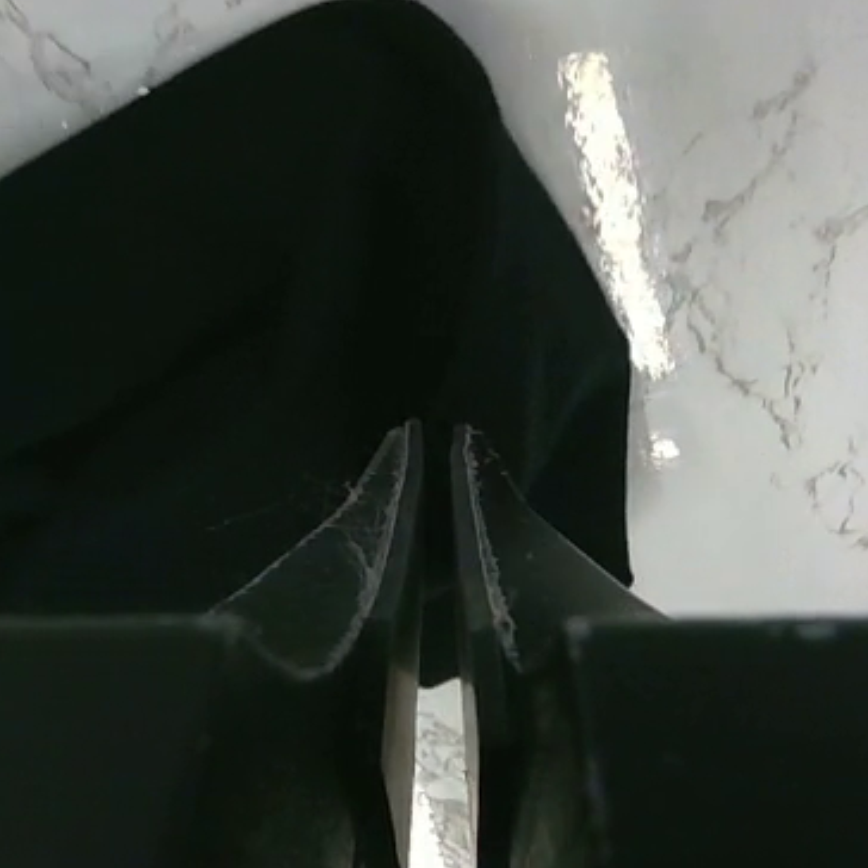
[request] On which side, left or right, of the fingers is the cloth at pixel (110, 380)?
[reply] left
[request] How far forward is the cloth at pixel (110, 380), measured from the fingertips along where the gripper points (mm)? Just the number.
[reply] 43
